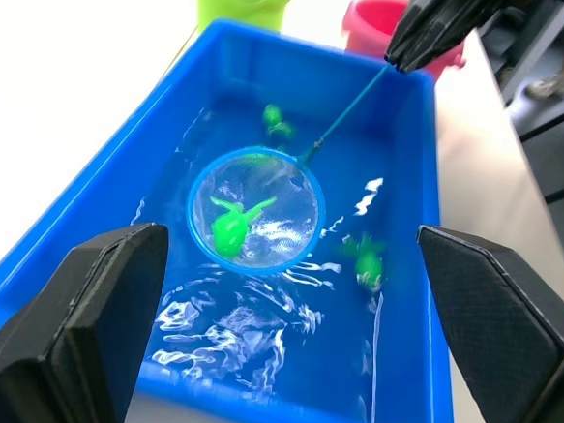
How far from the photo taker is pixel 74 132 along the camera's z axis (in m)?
0.310

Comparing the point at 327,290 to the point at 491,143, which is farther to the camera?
the point at 491,143

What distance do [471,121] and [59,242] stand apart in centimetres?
44.7

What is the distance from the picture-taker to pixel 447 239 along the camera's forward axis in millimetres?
87

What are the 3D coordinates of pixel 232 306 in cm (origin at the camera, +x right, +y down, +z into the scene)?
(-2.8, 5.4, 21.5)

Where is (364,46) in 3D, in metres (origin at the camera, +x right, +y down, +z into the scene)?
(0.071, -0.144, 0.331)

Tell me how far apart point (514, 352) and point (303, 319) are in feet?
0.528

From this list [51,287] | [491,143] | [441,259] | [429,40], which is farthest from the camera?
[491,143]

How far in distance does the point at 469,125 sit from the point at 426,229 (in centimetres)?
40.4

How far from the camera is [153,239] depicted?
8.8cm

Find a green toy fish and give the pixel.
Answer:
[232, 225]

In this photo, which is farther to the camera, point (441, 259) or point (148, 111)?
point (148, 111)

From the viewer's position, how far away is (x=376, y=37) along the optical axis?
0.321 m

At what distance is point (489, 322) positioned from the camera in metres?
0.070

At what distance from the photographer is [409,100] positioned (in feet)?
1.012

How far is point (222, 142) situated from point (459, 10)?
0.621 feet

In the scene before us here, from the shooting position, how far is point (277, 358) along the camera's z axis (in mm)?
204

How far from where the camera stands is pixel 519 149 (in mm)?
426
